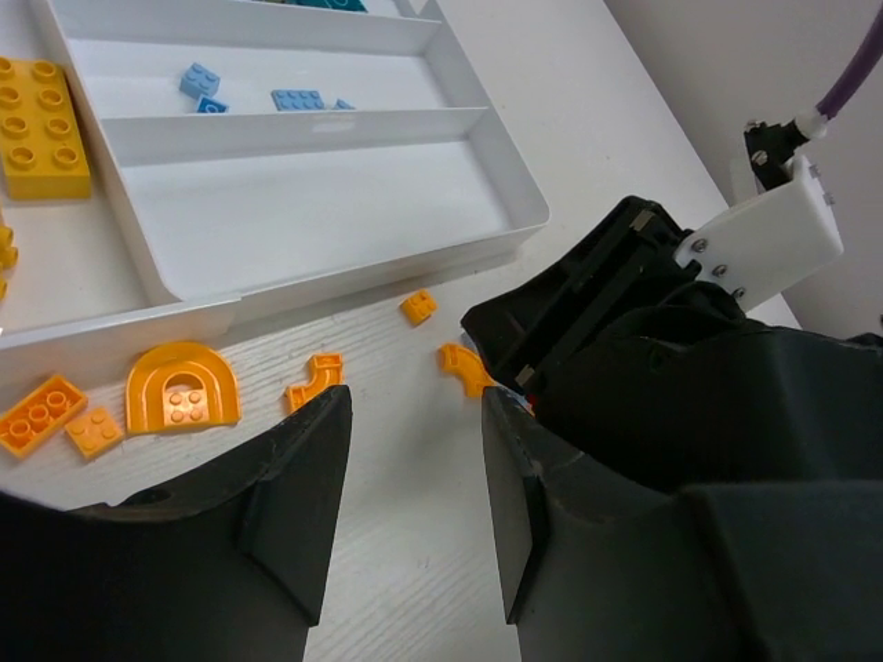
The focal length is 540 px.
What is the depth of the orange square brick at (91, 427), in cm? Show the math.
Real size ≈ 1.7 cm
Edge pixels: (83, 415), (106, 450)
Size in pixels = sqrt((106 - 83)^2 + (450 - 415)^2) = 42 px
Depth = focal length * real size / size in pixels = 540 * 1.7 / 42 = 21.9 cm
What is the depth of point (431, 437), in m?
0.31
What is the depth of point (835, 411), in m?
0.11
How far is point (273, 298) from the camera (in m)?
0.26
